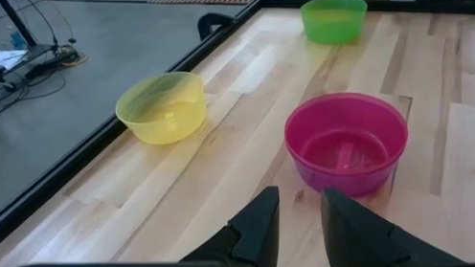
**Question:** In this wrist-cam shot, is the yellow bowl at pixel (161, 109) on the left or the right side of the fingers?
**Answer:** left

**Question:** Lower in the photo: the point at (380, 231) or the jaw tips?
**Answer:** the point at (380, 231)

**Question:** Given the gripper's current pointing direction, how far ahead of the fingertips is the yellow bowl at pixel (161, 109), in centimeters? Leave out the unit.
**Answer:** 36.1

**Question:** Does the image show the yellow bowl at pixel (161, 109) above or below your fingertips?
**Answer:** above

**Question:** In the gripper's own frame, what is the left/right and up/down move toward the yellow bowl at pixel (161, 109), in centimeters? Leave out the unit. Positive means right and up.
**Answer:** [-17.8, -5.3]

